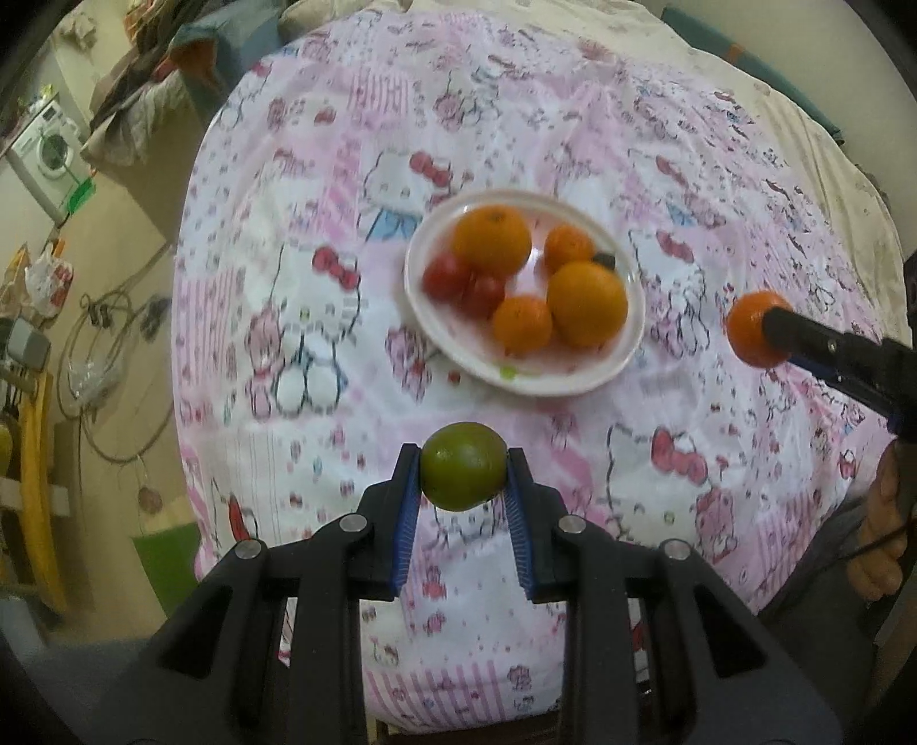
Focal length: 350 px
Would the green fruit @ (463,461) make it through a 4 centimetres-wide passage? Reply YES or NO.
YES
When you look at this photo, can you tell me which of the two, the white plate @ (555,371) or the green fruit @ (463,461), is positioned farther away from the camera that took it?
The white plate, I'd say.
